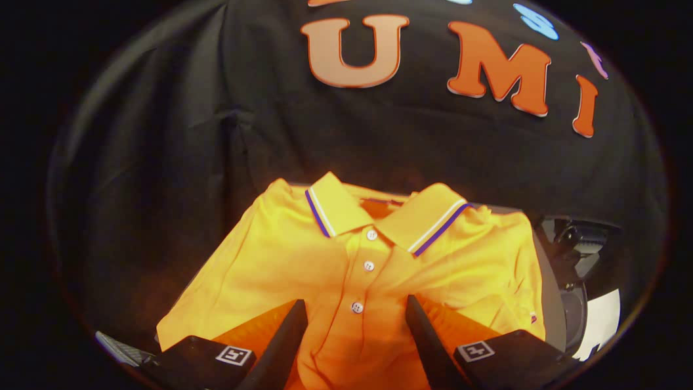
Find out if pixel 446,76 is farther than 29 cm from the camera yes
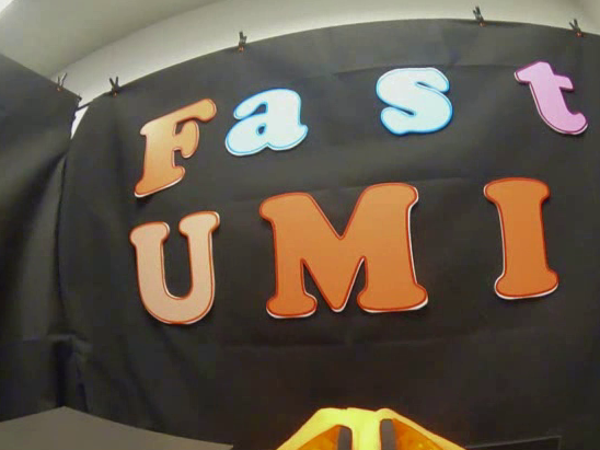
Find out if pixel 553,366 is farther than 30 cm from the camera yes
